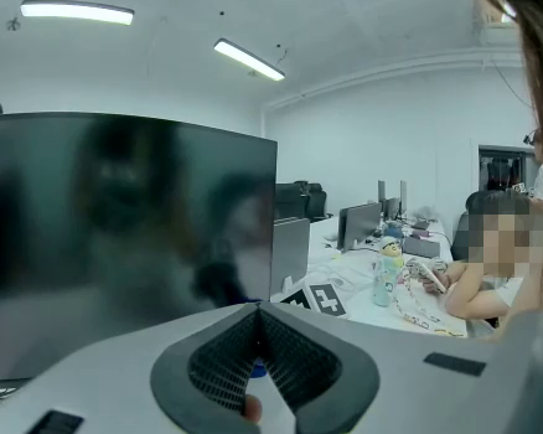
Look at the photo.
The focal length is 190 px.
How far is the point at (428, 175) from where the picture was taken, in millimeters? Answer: The depth is 2099 millimeters.
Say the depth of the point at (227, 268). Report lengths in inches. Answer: Looks like 12.3 inches.
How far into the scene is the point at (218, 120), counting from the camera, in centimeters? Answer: It's about 318.5 centimeters away.
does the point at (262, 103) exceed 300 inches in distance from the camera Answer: no
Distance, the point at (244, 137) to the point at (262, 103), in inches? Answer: ~163.9 inches
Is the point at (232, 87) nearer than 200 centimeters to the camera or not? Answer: no
